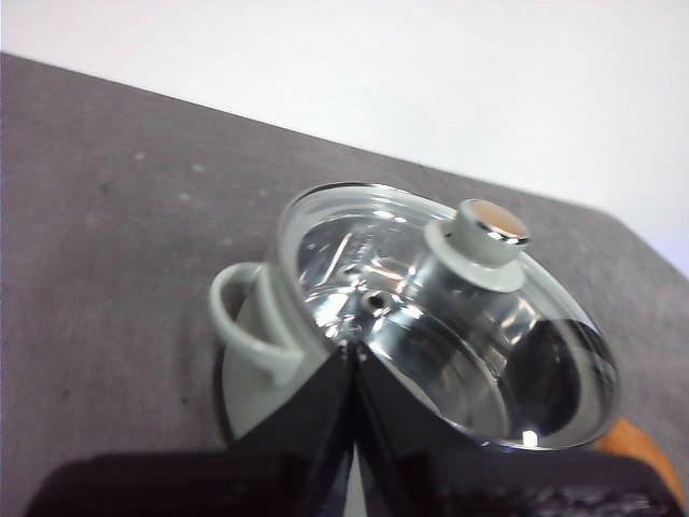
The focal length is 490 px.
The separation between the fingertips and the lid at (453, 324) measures 31 centimeters.
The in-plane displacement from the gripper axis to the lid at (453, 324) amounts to 9 centimeters to the right and 13 centimeters down.
